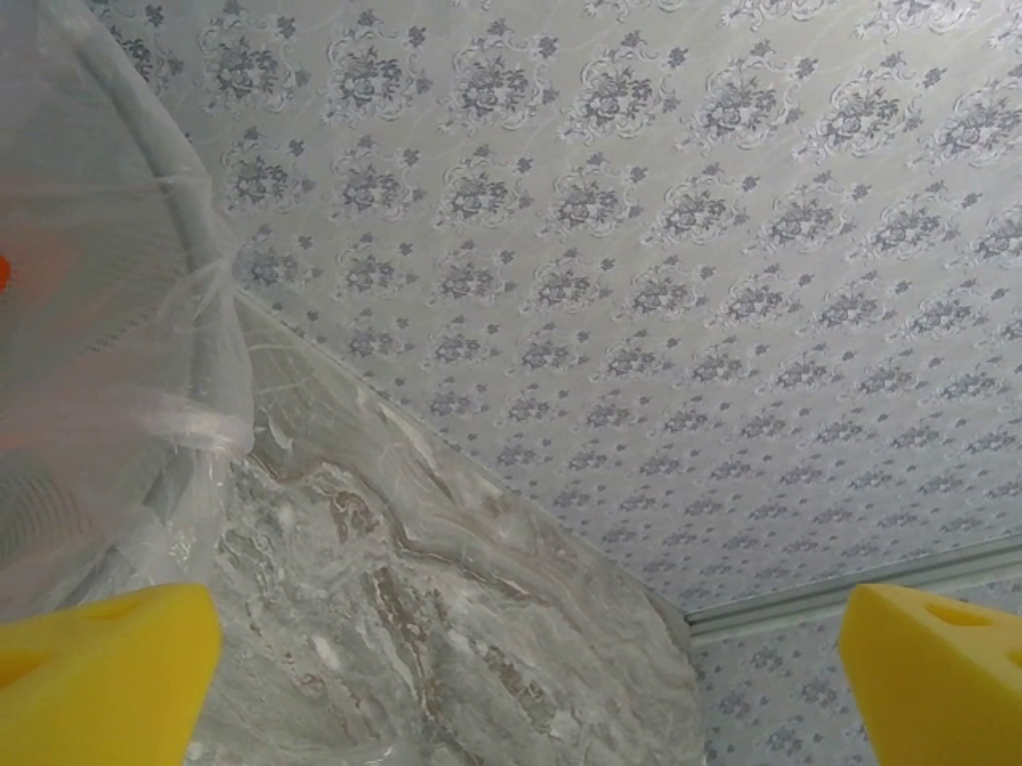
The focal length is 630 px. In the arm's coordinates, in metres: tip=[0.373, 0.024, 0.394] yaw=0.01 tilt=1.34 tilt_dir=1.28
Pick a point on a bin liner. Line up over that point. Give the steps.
Bin liner: pixel (95, 319)
Spot straight below the gripper: left of the picture
Error right in the picture ≈ -0.058 m, after correcting for the viewing angle (in raw pixels, the point is right of the landing spot)
Error up in the picture ≈ 0.104 m
Picture right, in the arm's axes = (cos(yaw), sin(yaw)) = (cos(0.01), sin(0.01)) = (1.000, 0.010)
Picture up, in the arm's axes = (-sin(yaw), cos(yaw)) = (-0.010, 1.000)
Move = error right × picture right + error up × picture up = -0.058 × (1.000, 0.010) + 0.104 × (-0.010, 1.000) = (-0.059, 0.103) m
Target = tip + move = (0.373, 0.024) + (-0.059, 0.103) = (0.314, 0.127) m
Length of the move = √((-0.059)² + 0.103²) = 0.119 m
Lined up to begin with (within 0.02 m)? 0.119 ≥ 0.02, so no
